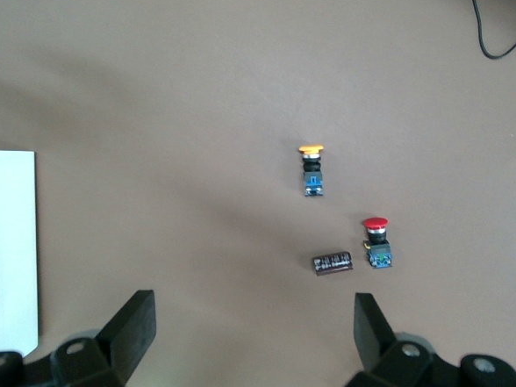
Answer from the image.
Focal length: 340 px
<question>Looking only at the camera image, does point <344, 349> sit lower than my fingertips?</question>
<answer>yes</answer>
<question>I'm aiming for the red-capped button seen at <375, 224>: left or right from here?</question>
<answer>right</answer>
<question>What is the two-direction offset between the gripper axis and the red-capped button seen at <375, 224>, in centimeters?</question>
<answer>right 16.7; down 5.9</answer>
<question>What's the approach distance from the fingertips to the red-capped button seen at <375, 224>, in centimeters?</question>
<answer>37.6</answer>
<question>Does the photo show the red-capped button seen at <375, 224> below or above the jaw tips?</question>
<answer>above</answer>
